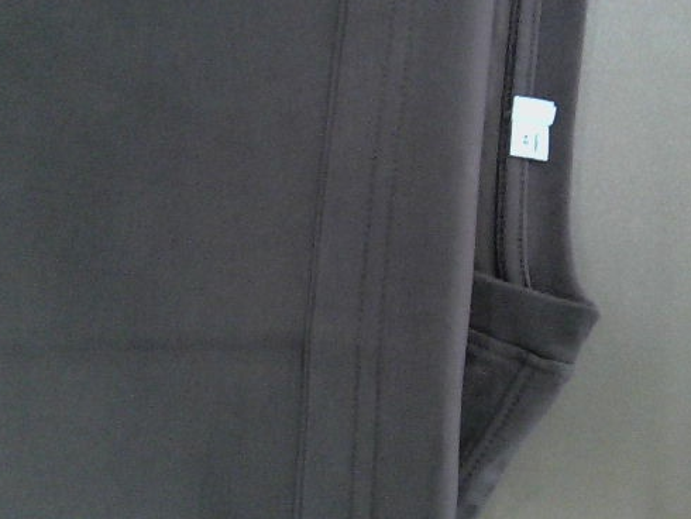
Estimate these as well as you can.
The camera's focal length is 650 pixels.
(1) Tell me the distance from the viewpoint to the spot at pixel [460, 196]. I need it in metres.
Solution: 0.192
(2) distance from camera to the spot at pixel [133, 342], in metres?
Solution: 0.196
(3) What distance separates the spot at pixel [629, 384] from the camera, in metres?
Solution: 0.192
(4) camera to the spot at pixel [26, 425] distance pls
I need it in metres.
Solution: 0.195
